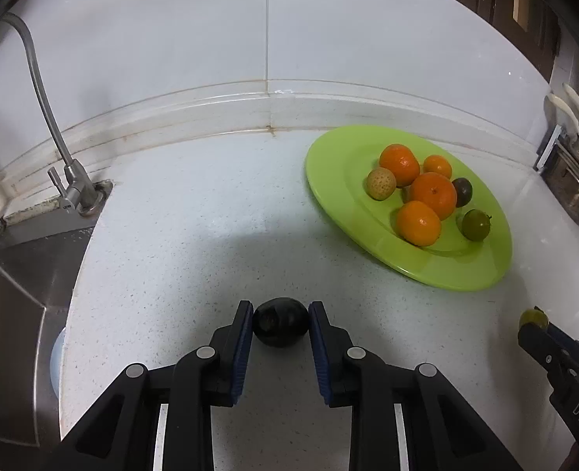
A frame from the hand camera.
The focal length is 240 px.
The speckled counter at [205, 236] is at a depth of 165 millimeters.
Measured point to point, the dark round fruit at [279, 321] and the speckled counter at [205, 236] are 93 millimeters apart.
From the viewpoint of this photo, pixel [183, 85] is 219 millimeters away.
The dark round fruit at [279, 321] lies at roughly 102 millimeters from the camera.
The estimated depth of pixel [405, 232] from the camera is 154 millimeters.
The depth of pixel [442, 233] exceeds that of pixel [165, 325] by 53 millimeters.
